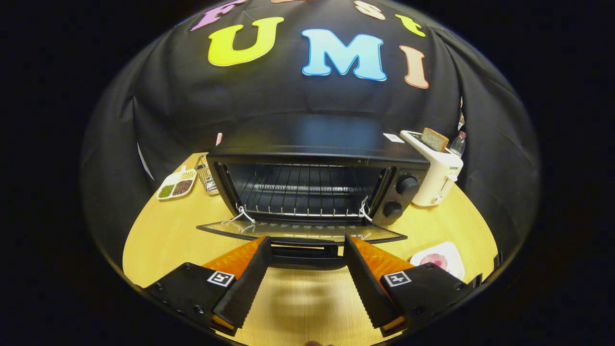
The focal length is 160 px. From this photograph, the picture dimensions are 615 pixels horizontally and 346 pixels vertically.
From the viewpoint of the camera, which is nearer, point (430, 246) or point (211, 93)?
point (430, 246)

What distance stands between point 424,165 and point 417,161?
1.7 cm

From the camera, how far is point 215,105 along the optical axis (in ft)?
1.598

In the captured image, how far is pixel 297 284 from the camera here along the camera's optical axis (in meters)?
0.210

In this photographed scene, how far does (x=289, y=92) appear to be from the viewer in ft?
1.692

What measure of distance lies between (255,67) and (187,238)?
26.49 inches

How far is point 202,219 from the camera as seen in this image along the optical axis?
1.058ft

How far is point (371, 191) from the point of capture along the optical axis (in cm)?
26.3

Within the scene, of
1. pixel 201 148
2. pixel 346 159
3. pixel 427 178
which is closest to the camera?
pixel 346 159

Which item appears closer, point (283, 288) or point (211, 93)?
point (283, 288)

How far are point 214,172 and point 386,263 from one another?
0.835 ft

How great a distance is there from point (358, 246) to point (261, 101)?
0.622 meters

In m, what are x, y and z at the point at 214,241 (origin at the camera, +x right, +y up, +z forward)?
(-0.214, -0.157, 0.273)

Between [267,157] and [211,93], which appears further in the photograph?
[211,93]

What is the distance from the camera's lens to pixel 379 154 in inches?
7.81

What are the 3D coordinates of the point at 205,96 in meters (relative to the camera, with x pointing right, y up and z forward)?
(-0.435, 0.389, 0.444)

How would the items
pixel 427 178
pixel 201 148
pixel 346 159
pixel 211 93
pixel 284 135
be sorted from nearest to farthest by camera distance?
1. pixel 346 159
2. pixel 284 135
3. pixel 427 178
4. pixel 211 93
5. pixel 201 148

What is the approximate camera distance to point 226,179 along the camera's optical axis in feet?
0.766

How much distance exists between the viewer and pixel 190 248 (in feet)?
0.801

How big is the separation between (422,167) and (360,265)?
0.194 metres

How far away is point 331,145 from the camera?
21.6 centimetres

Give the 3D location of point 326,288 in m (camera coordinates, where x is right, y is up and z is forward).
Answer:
(0.025, -0.211, 0.205)
